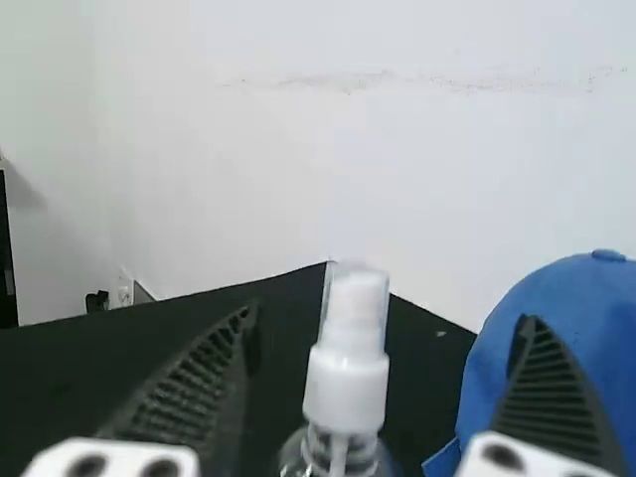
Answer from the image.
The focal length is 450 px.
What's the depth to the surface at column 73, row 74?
Maybe 122.6 cm.
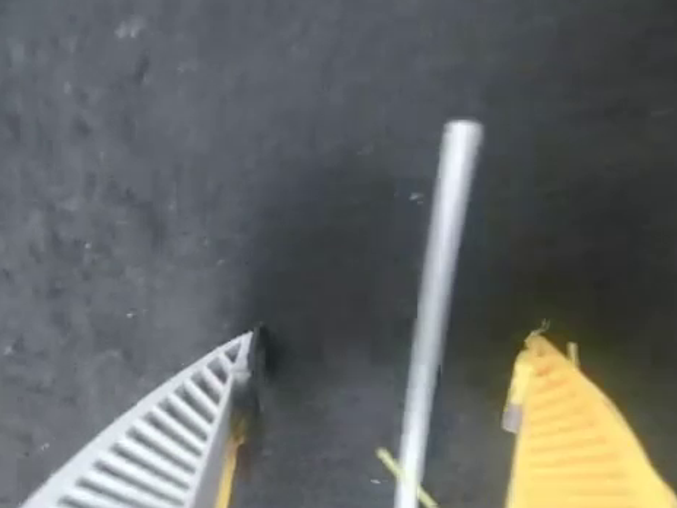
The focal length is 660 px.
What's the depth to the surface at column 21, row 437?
Maybe 15.0 cm.
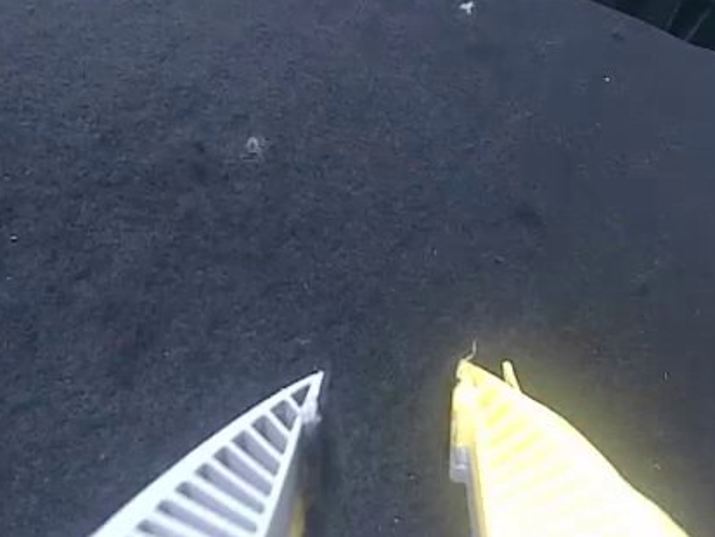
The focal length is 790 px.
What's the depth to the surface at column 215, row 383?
Maybe 23.4 cm.
